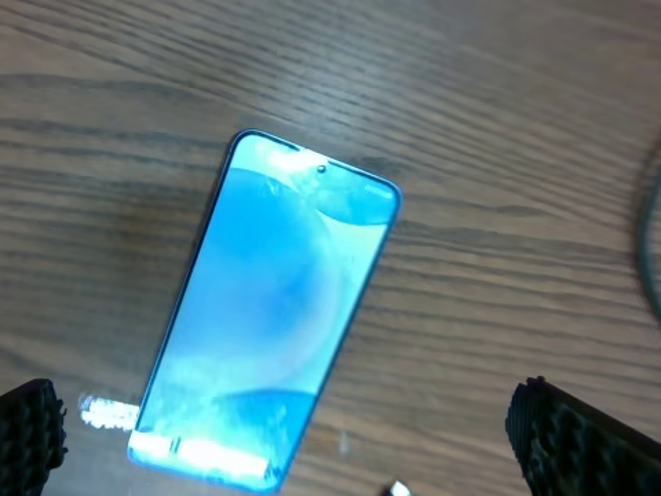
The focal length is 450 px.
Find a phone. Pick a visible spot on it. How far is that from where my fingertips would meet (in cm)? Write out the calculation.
Where the fingertips would meet: pixel (273, 407), depth ~ 9.5 cm
Phone: pixel (302, 211), depth ~ 18.5 cm
Forward = object depth - fingertip depth = 18.5 - 9.5 = 9.0 cm
Right of the fingertips ~ 1.1 cm
Down from the fingertips ~ -4.9 cm
Straight-line distance = sqrt(forward**2 + right**2 + down**2) = sqrt(9.0**2 + 1.1**2 + (-4.9)**2) = 10.3 cm
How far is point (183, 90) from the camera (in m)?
0.18
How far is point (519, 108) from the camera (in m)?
0.20
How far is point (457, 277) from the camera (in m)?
0.21
